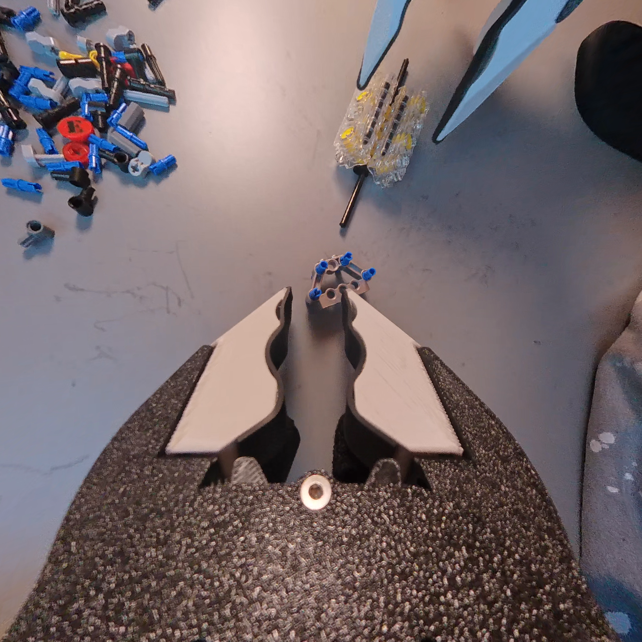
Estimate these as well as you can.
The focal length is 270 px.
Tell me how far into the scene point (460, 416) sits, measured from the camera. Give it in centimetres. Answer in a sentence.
The depth is 7.2 cm.
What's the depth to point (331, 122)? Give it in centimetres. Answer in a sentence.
It's 19.1 cm away.
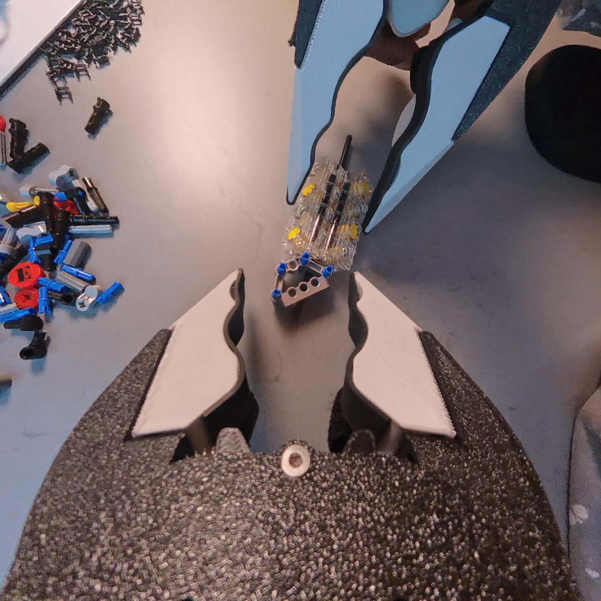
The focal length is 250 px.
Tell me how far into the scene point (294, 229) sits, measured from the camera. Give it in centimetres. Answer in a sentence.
The depth is 15.9 cm.
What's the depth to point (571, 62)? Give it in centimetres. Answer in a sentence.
It's 22.5 cm away.
